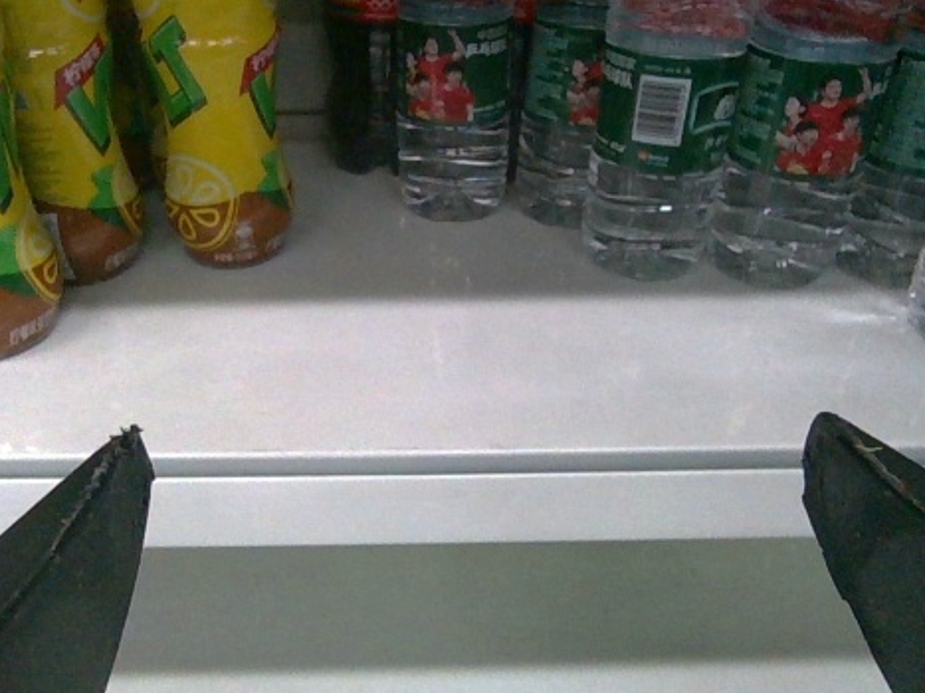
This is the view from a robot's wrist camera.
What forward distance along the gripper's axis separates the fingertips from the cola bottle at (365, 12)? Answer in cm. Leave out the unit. 40.7
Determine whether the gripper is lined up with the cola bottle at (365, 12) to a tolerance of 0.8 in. no
